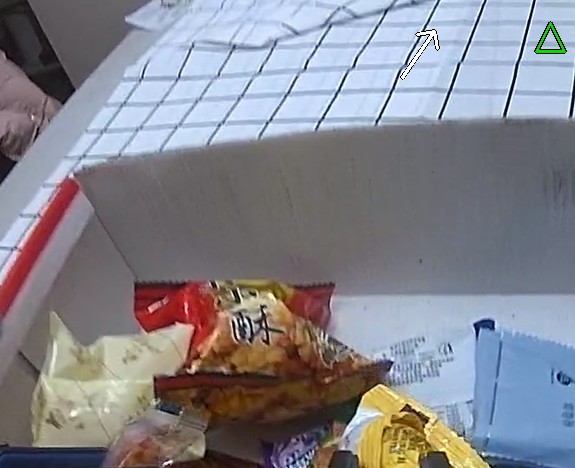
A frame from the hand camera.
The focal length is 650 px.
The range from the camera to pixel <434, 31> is 22.0 inches.
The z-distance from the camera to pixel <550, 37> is 19.8 inches.
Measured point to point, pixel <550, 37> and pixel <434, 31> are 4.2 inches apart.
